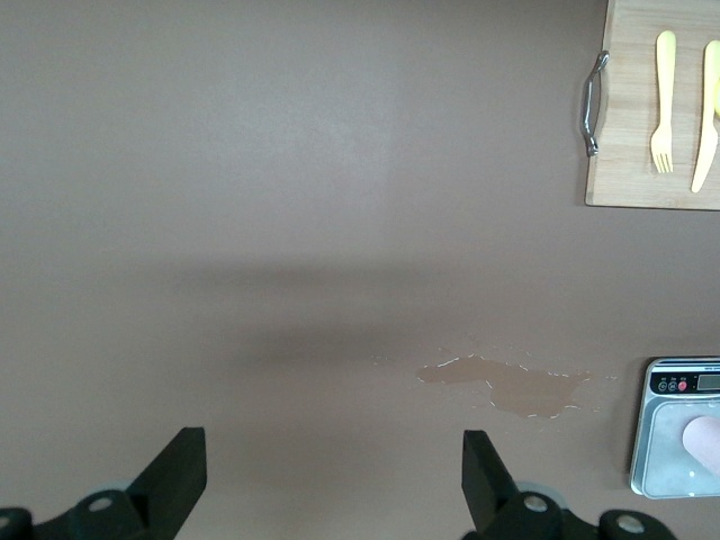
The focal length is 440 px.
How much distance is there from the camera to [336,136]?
0.495m

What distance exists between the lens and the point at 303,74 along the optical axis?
18.83 inches

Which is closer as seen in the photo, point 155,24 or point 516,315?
point 155,24

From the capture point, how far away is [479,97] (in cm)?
50.4

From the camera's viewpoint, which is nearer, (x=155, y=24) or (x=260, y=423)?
(x=155, y=24)

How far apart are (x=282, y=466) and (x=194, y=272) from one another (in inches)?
10.79

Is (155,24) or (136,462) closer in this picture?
(155,24)

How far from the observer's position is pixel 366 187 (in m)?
0.509

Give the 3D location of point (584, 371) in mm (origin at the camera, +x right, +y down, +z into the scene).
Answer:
(300, 131, 588)

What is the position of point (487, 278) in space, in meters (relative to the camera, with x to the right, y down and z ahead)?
(0.156, 0.004, 0.547)

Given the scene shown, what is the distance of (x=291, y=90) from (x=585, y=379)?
0.527 m

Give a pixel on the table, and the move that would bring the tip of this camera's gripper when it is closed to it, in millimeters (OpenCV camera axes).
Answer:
(334, 474), offset (-28, 202, 411)

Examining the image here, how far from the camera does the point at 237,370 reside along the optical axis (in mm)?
534

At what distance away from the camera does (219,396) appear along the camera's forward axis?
537 mm

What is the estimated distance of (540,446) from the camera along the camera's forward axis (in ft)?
1.975

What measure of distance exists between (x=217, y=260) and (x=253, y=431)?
0.728 ft

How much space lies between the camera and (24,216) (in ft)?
1.553

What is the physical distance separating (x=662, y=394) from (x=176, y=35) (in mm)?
742
